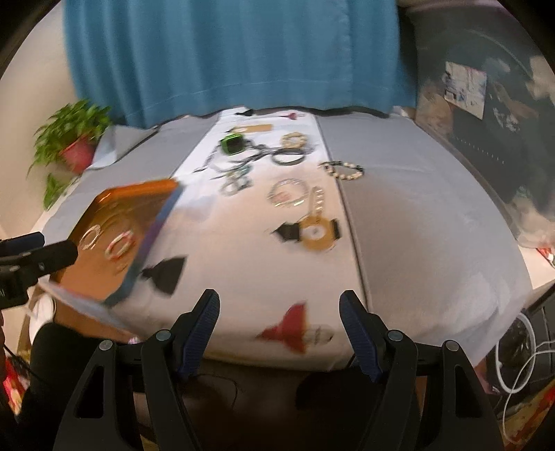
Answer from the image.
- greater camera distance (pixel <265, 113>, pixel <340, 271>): Pixel <265, 113>.
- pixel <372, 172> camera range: 13.2 in.
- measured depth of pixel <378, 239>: 9.4 in.
